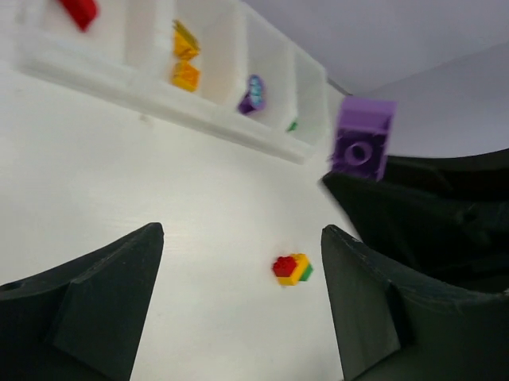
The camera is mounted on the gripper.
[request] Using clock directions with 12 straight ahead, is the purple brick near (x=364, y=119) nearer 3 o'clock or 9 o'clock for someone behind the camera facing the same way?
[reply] 3 o'clock
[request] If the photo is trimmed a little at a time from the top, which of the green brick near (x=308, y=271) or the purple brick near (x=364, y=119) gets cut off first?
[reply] the purple brick
